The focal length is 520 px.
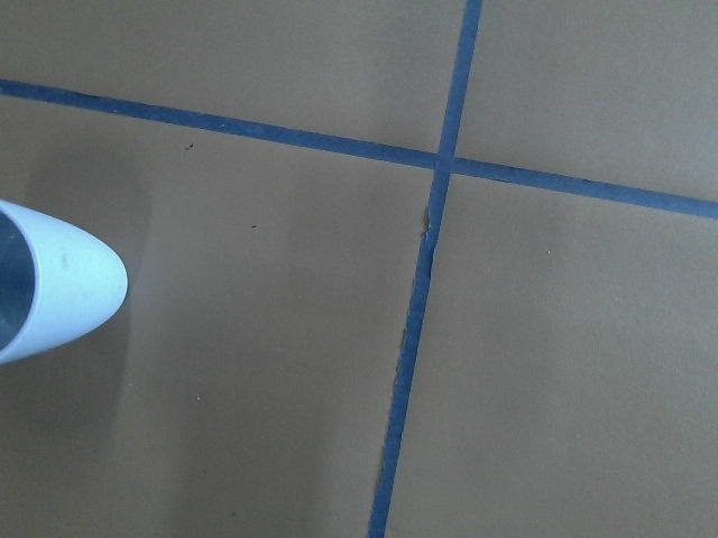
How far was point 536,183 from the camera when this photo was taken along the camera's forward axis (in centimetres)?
31.8

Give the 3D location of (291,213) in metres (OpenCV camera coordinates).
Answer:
(-0.043, -0.033, 0.321)

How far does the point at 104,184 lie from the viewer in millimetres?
325

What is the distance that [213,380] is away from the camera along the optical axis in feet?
1.05

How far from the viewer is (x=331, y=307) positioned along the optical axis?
31.8cm

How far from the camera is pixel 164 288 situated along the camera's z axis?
32.2cm

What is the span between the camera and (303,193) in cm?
32.1

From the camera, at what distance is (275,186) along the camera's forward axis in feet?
1.06

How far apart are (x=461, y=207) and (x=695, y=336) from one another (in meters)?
0.16

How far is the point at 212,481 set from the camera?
1.038 ft

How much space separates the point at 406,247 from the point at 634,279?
0.457 feet

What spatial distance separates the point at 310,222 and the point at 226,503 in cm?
17.9

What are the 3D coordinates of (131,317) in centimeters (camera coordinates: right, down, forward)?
(-14.2, 3.1, 32.2)

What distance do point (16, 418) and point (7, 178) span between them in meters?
0.15

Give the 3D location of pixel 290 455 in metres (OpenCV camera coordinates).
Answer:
(-0.043, 0.115, 0.316)

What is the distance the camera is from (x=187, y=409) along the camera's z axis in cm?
31.8

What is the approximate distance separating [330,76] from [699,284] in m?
0.26
